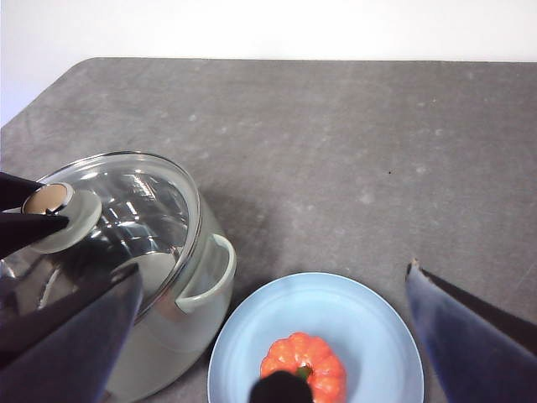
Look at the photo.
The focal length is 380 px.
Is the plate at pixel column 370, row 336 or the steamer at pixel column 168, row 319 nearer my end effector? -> steamer
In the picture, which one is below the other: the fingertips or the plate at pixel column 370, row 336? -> the plate at pixel column 370, row 336
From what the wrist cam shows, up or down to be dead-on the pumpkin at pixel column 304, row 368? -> down
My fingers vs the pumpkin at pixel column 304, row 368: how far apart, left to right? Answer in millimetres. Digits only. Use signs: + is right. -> 25
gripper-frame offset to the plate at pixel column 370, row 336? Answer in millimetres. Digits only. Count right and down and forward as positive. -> (97, 194, 192)
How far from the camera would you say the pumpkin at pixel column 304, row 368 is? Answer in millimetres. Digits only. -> 323
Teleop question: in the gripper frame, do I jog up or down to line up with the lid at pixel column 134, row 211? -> down
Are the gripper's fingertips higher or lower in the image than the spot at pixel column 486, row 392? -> higher
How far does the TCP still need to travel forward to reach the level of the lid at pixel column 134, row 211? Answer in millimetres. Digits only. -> 302
